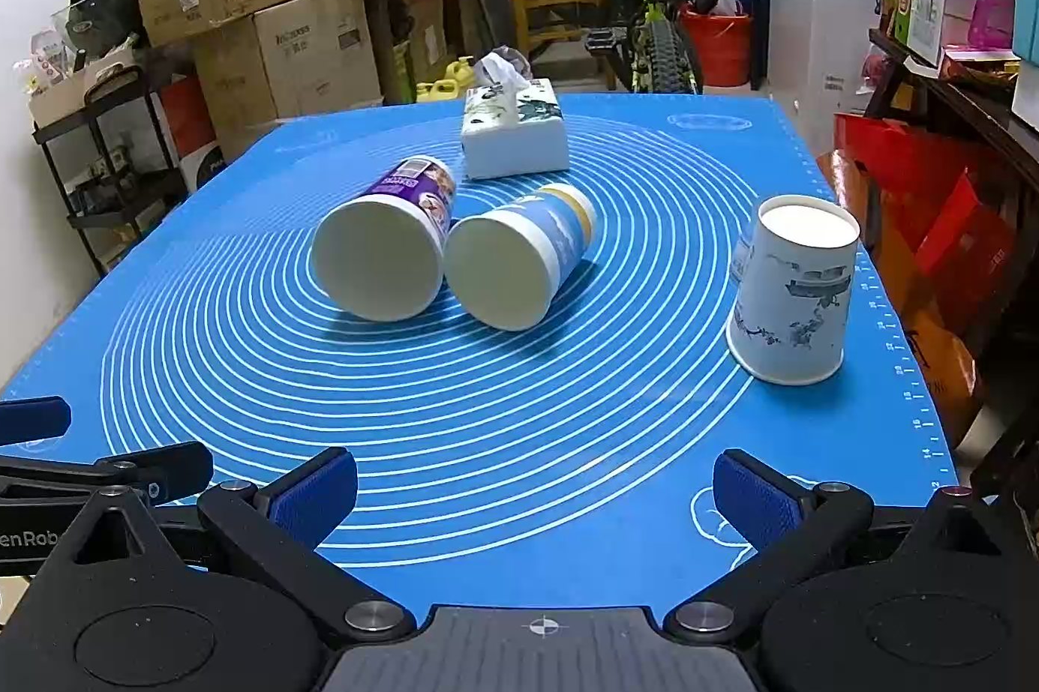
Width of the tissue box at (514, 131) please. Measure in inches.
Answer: It measures about 3.4 in.
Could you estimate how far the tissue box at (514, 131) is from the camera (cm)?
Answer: The tissue box at (514, 131) sits about 45.5 cm away.
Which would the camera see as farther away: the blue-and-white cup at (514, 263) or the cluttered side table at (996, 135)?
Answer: The more distant is the cluttered side table.
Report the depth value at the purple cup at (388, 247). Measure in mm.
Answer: That's 312 mm.
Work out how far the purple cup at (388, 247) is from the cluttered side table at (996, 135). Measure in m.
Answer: About 0.786 m, straight-line.
